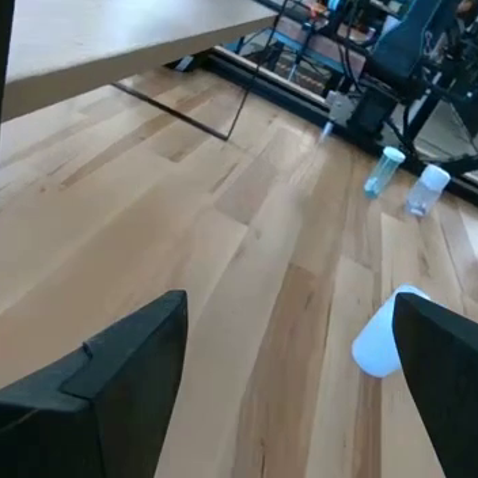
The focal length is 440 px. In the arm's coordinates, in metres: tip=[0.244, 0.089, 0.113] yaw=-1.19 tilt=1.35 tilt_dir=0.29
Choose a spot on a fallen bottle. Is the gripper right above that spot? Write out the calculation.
Fallen bottle: pixel (382, 338)
Going straight down, the gripper lands: below the image
Offset right in the image ≈ 0.119 m
Offset up in the image ≈ 0.126 m
Image right, in the arm's axes = (cos(yaw), sin(yaw)) = (cos(-1.19), sin(-1.19)) = (0.372, -0.928)
Image up, in the arm's axes = (-sin(yaw), cos(yaw)) = (0.928, 0.372)
Move = offset right · image right + offset up · image up = 0.119 · (0.372, -0.928) + 0.126 · (0.928, 0.372) = (0.161, -0.064) m
New position = tip + move = (0.244, 0.089) + (0.161, -0.064) = (0.405, 0.025) m
Distance to move = √(0.161² + (-0.064)²) = 0.173 m
Lined up (within 0.02 m)? 0.173 ≥ 0.02, so no
